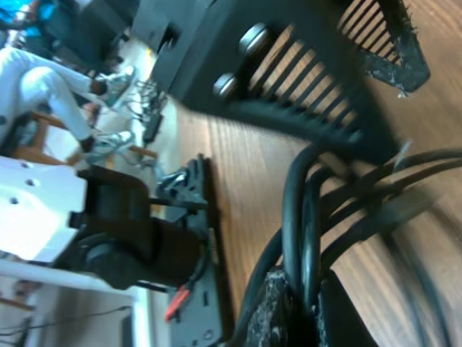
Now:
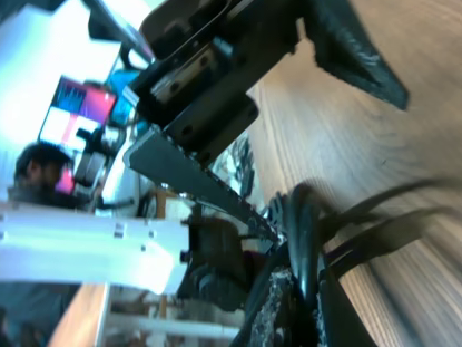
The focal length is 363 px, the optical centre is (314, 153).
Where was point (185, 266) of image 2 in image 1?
[73, 232]
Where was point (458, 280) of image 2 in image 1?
[393, 295]
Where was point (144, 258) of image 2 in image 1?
[13, 213]
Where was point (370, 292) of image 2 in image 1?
hidden
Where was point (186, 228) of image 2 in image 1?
[83, 182]
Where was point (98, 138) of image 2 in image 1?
out of view
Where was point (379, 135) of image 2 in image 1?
hidden
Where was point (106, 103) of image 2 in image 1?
out of view
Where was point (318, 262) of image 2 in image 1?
on the gripper
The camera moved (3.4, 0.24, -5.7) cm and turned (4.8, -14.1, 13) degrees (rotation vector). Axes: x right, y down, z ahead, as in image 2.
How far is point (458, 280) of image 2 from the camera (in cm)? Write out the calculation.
Same point in image 1: (393, 295)
Lens distortion: small
With the camera's turn undone = (393, 295) rotated by (-4.8, 14.1, -13) degrees = (538, 313)
Shift in x = 538 - 458 = 80 px
Pixels from centre = 538 - 314 = 224 px
Depth = (focal length × move right - pixels from centre × move ahead) / shift = (363 × 3.4 - 224 × (-5.7)) / 80 = (1234.2 - (-1276.8)) / 80 = 2511 / 80 = 31.4 cm
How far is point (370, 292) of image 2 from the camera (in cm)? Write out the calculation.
Same point in image 1: hidden, so can't triangulate
Estimated depth ≈ 38.2 cm
